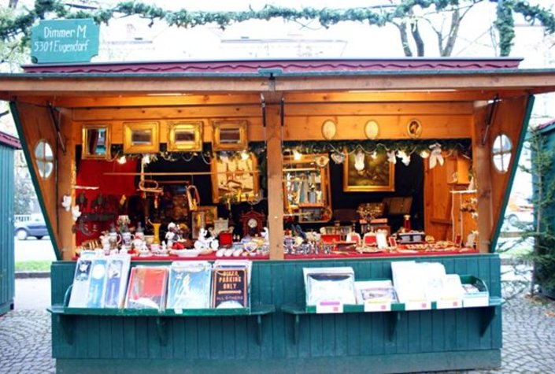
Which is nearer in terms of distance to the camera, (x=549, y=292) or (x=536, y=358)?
(x=536, y=358)

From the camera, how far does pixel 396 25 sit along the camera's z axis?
37.4 ft

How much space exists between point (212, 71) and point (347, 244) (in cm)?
269

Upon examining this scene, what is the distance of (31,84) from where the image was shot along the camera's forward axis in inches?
167

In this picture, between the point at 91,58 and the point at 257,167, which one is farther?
the point at 257,167

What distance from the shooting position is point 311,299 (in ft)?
15.0

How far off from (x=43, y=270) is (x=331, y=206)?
8380 mm

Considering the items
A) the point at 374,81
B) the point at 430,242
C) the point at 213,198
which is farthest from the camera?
the point at 213,198

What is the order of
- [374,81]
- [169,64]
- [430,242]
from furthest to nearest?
[430,242], [169,64], [374,81]

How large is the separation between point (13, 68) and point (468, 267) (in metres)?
10.6

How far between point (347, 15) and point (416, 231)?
14.1 ft

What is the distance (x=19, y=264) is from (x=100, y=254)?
9.97 meters

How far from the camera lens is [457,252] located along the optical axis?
5.31 m

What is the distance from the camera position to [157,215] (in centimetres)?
770

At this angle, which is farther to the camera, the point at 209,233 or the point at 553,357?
the point at 209,233

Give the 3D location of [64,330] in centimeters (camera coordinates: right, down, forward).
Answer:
(-221, 149, 488)

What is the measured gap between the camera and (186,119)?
5.49m

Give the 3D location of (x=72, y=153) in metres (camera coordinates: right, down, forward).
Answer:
(-2.33, -0.38, 5.32)

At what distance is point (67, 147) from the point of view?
17.4ft

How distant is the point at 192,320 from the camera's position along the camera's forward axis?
4906 millimetres

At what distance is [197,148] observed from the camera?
5.45 metres

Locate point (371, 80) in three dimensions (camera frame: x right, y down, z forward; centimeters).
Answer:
(87, -98, 432)

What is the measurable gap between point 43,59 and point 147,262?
2522 mm
